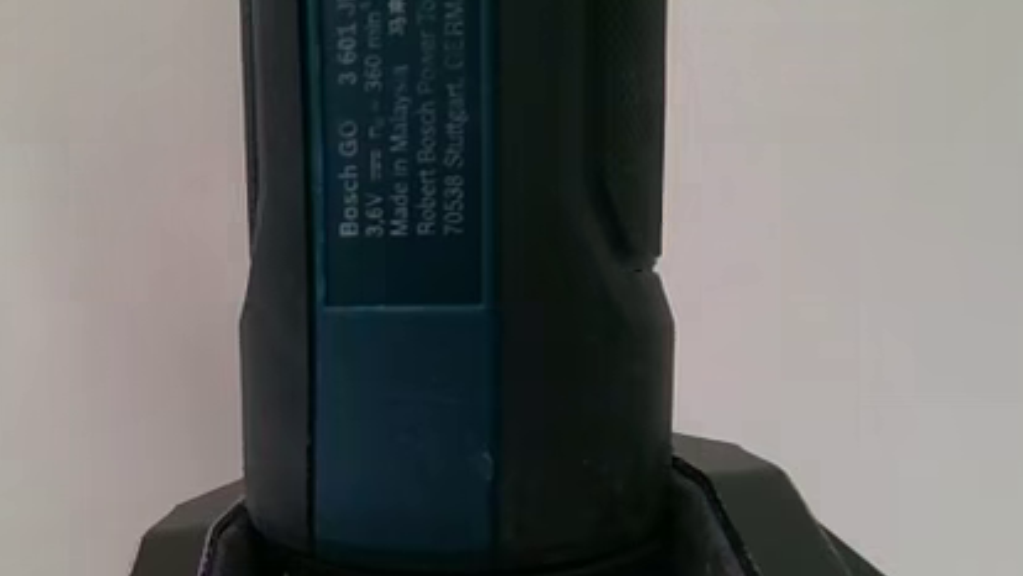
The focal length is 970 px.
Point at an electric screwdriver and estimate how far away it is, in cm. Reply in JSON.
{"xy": [460, 320], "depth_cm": 7.2}
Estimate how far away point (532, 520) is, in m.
0.075
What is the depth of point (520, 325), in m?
0.072
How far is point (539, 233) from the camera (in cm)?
7.1
